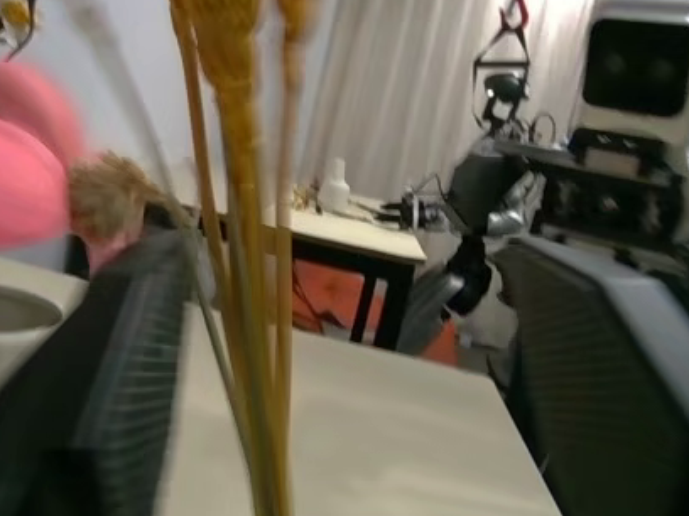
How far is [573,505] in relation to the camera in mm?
82

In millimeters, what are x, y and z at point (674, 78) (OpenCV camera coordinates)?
(124, -68, 252)

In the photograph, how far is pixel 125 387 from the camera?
0.215ft

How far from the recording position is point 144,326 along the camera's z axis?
7.3cm

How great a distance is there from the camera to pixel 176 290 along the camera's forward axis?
8.5 cm

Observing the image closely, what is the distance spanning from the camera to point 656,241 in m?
0.265

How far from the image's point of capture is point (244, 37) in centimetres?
9.5

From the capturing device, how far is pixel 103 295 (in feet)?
0.254

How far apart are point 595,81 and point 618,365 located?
21.8cm

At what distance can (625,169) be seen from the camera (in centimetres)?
26.6

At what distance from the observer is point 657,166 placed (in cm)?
26.2

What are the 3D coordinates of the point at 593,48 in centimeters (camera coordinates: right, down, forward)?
(9.6, -8.2, 25.7)

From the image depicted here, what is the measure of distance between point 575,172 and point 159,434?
9.30 inches

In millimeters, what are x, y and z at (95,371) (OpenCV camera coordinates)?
(-25, 11, 66)

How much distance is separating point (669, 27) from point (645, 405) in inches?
8.63
